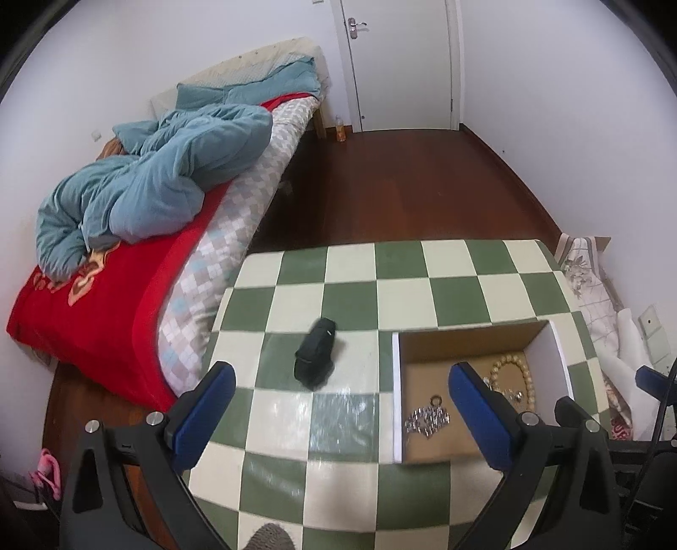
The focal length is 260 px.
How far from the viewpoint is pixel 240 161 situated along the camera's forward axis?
1.777ft

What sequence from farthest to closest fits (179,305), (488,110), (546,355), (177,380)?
(488,110) > (179,305) > (177,380) > (546,355)

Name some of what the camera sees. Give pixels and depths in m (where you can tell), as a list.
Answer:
- white door (402, 63)
- bed (126, 262): 0.424 m
- wooden bead bracelet (514, 361)
- silver pendant (427, 418): 0.239 m
- black wristband (315, 353): 0.260 m

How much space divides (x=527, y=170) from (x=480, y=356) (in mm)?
1351

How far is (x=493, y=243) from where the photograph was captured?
381mm

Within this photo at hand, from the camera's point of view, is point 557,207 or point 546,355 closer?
point 546,355

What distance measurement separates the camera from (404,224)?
3.678ft

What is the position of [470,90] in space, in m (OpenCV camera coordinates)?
(1.005, -1.525, 1.387)

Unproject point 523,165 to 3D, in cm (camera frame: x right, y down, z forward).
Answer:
(102.2, -68.1, 106.4)

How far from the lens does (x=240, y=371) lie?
1.009 feet

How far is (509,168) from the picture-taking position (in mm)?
1221

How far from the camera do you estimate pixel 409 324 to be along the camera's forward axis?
31.7 cm

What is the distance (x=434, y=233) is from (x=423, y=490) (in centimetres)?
102.4

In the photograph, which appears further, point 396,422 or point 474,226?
point 474,226

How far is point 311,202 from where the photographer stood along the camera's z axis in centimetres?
132.1

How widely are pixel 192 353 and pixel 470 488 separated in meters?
0.407

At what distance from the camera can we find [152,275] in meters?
0.379

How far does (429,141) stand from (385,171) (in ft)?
2.153
